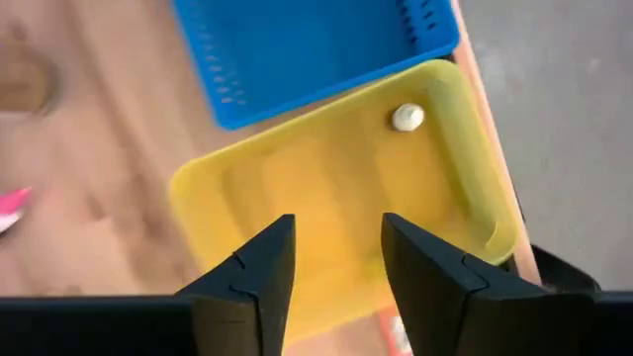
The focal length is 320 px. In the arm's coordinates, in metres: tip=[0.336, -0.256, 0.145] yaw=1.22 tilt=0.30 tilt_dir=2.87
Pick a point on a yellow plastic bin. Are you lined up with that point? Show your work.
Yellow plastic bin: pixel (334, 169)
Spot straight below the gripper: (332, 189)
Error right in the picture ≈ 0.001 m
Error up in the picture ≈ 0.015 m
Picture right, in the arm's axes = (cos(yaw), sin(yaw)) = (cos(1.22), sin(1.22)) = (0.344, 0.939)
Picture up, in the arm's axes = (-sin(yaw), cos(yaw)) = (-0.939, 0.344)
Move = error right × picture right + error up × picture up = 0.001 × (0.344, 0.939) + 0.015 × (-0.939, 0.344) = (-0.014, 0.006) m
New position = tip + move = (0.336, -0.256) + (-0.014, 0.006) = (0.322, -0.250) m
Length of the move = √((-0.014)² + 0.006²) = 0.015 m
Lined up (within 0.02 m)? 0.015 < 0.02, so yes
